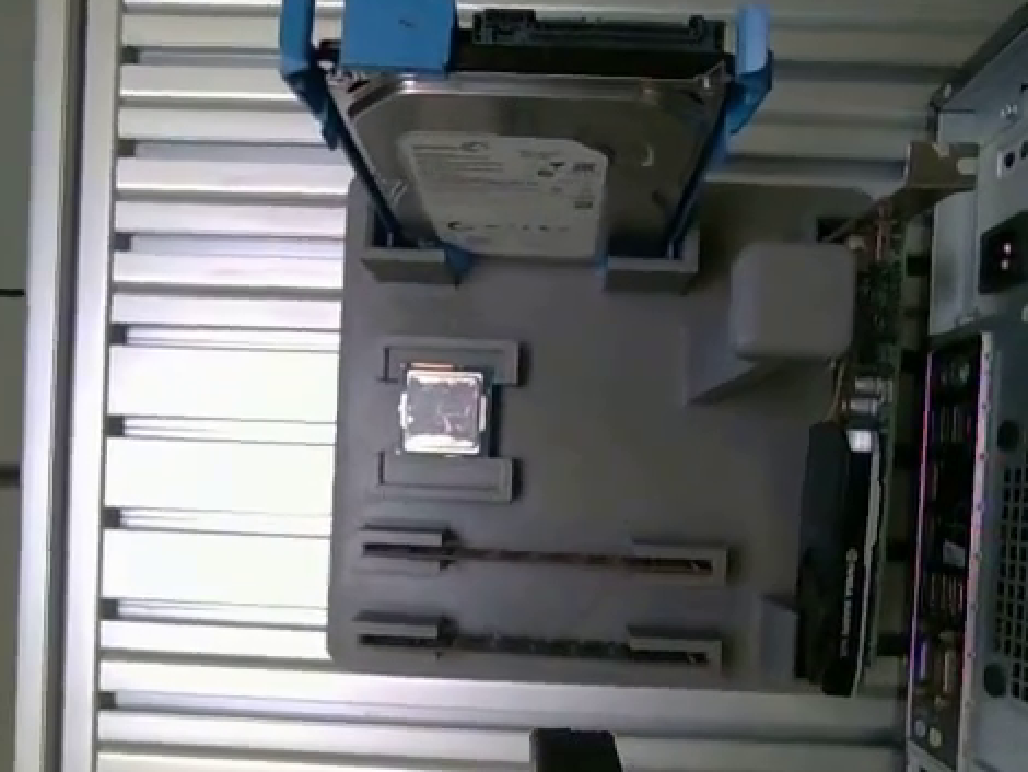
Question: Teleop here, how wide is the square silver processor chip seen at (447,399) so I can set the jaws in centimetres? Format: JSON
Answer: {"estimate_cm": 3.4}

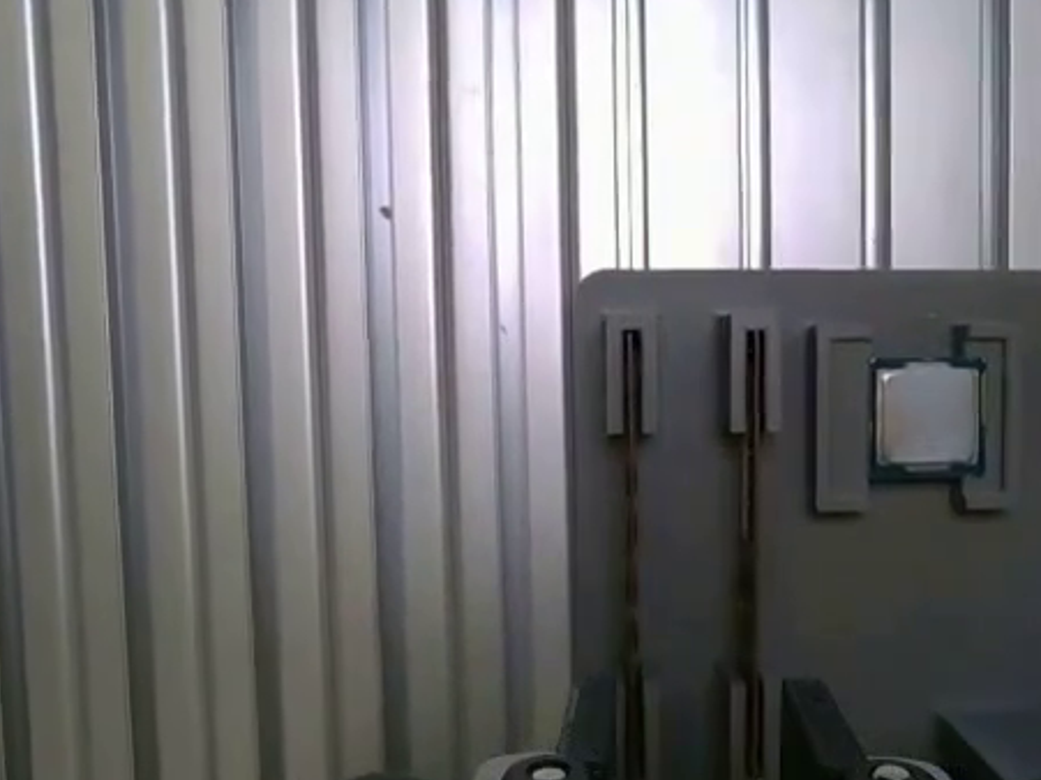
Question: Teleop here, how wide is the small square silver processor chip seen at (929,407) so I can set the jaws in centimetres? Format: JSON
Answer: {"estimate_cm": 3.3}

